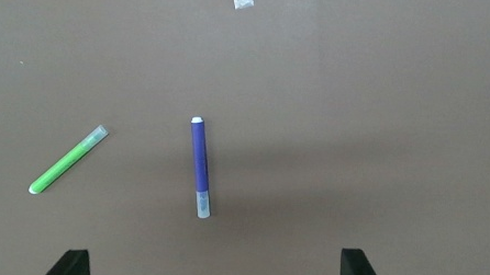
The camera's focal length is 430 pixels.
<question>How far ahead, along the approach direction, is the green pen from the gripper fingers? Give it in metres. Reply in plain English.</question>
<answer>0.394 m along the approach axis.</answer>
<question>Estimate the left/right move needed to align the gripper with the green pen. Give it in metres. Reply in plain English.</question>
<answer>0.209 m left to line up with the green pen.</answer>
